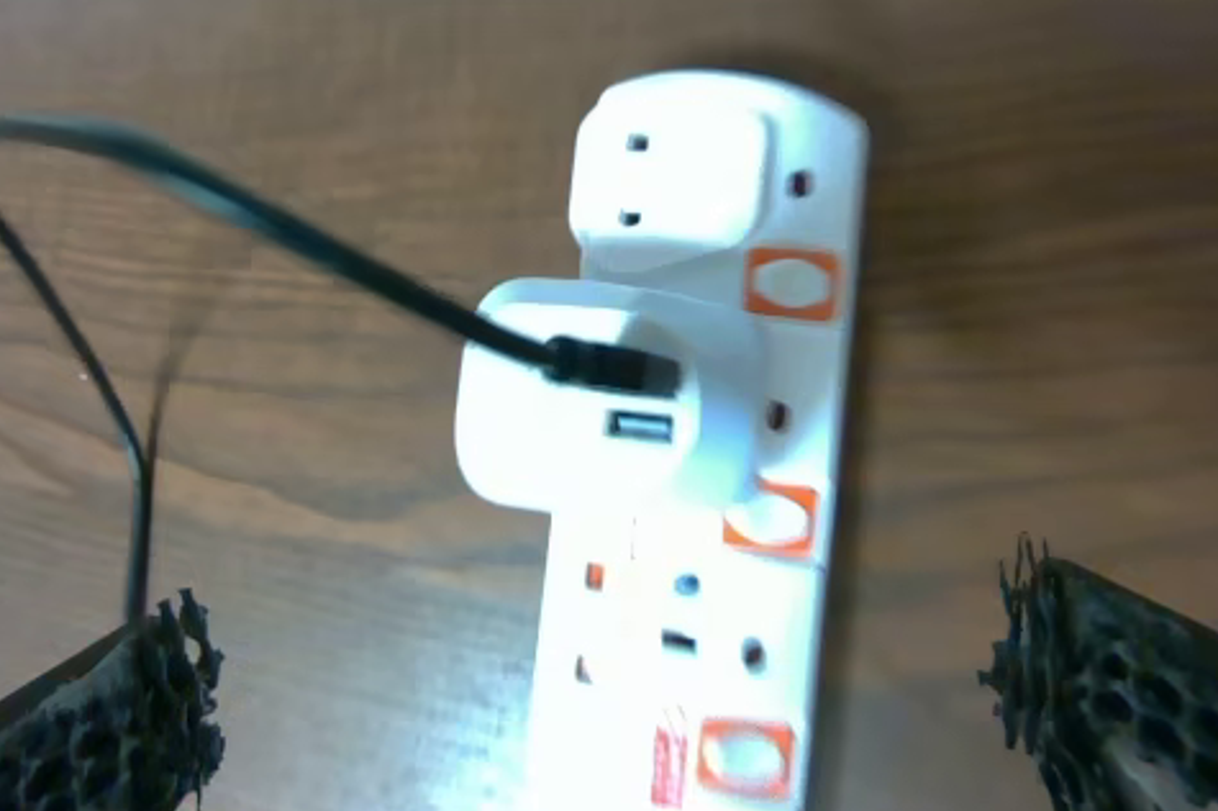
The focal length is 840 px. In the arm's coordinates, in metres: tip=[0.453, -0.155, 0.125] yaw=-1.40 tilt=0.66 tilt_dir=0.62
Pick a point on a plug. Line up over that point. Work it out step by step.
Plug: pixel (565, 447)
Going straight down, the gripper lands at: (721, 576)
Offset right in the image ≈ -0.027 m
Offset up in the image ≈ 0.029 m
Image right, in the arm's axes = (cos(yaw), sin(yaw)) = (cos(-1.40), sin(-1.40)) = (0.170, -0.985)
Image up, in the arm's axes = (-sin(yaw), cos(yaw)) = (0.985, 0.170)
Move = offset right · image right + offset up · image up = -0.027 · (0.170, -0.985) + 0.029 · (0.985, 0.170) = (0.024, 0.032) m
New position = tip + move = (0.453, -0.155) + (0.024, 0.032) = (0.477, -0.123) m
Distance to move = √(0.024² + 0.032²) = 0.040 m
Lined up before the move (within 0.02 m)? 0.040 ≥ 0.02, so no
